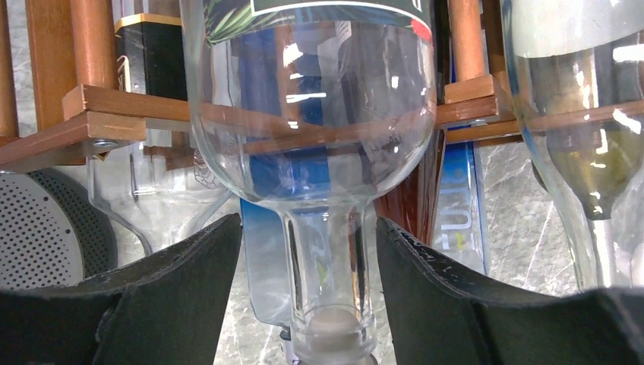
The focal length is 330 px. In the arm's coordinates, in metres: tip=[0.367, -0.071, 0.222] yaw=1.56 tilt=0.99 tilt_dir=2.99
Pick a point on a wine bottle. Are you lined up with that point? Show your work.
Wine bottle: pixel (310, 137)
Where the gripper would land if lowered vertically: (307, 223)
Gap right in the picture ≈ -0.008 m
Gap up in the picture ≈ 0.028 m
Picture right, in the arm's axes = (cos(yaw), sin(yaw)) = (cos(1.56), sin(1.56)) = (0.011, 1.000)
Picture up, in the arm's axes = (-sin(yaw), cos(yaw)) = (-1.000, 0.011)
Move = gap right × picture right + gap up × picture up = -0.008 × (0.011, 1.000) + 0.028 × (-1.000, 0.011) = (-0.028, -0.008) m
Goal = tip + move = (0.367, -0.071) + (-0.028, -0.008) = (0.339, -0.079) m
Length of the move = √((-0.028)² + (-0.008)²) = 0.029 m
Lined up (within 0.02 m)? 0.029 ≥ 0.02, so no
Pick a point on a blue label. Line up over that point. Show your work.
Blue label: pixel (457, 200)
Where the gripper would land if lowered vertically: (307, 223)
Gap right in the picture ≈ 0.182 m
Gap up in the picture ≈ 0.019 m
Picture right, in the arm's axes = (cos(yaw), sin(yaw)) = (cos(1.56), sin(1.56)) = (0.011, 1.000)
Picture up, in the arm's axes = (-sin(yaw), cos(yaw)) = (-1.000, 0.011)
Move = gap right × picture right + gap up × picture up = 0.182 × (0.011, 1.000) + 0.019 × (-1.000, 0.011) = (-0.017, 0.182) m
Goal = tip + move = (0.367, -0.071) + (-0.017, 0.182) = (0.350, 0.111) m
Length of the move = √((-0.017)² + 0.182²) = 0.183 m
Lined up to begin with (within 0.02 m)? 0.183 ≥ 0.02, so no
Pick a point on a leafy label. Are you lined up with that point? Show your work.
Leafy label: pixel (227, 17)
Where the gripper would land if lowered vertically: (307, 223)
Gap right in the picture ≈ -0.035 m
Gap up in the picture ≈ 0.062 m
Picture right, in the arm's axes = (cos(yaw), sin(yaw)) = (cos(1.56), sin(1.56)) = (0.011, 1.000)
Picture up, in the arm's axes = (-sin(yaw), cos(yaw)) = (-1.000, 0.011)
Move = gap right × picture right + gap up × picture up = -0.035 × (0.011, 1.000) + 0.062 × (-1.000, 0.011) = (-0.062, -0.034) m
Goal = tip + move = (0.367, -0.071) + (-0.062, -0.034) = (0.305, -0.105) m
Length of the move = √((-0.062)² + (-0.034)²) = 0.071 m
Lined up (within 0.02 m)? 0.071 ≥ 0.02, so no
